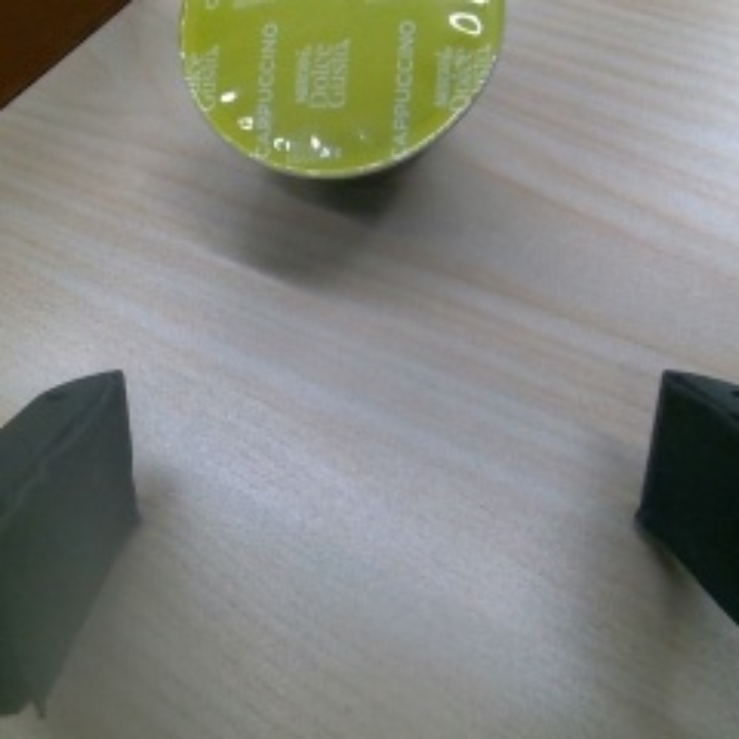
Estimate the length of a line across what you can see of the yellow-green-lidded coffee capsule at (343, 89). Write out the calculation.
Actual span ≈ 4.6 cm
Edge pixels: (189, 89), (481, 89)
Apparent span = 481 − 189 = 292 px
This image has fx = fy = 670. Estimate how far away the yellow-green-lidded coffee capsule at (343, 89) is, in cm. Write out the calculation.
Distance from the camera = focal length × actual span ÷ apparent span = 670 × 4.6 ÷ 292 = 10.6 cm
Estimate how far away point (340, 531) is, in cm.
10.3
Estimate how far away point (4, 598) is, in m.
0.06
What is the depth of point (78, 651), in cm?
9.5
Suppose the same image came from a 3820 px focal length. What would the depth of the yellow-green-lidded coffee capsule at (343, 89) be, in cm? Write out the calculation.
Distance from the camera = focal length × actual span ÷ apparent span = 3820 × 4.6 ÷ 292 = 60.2 cm
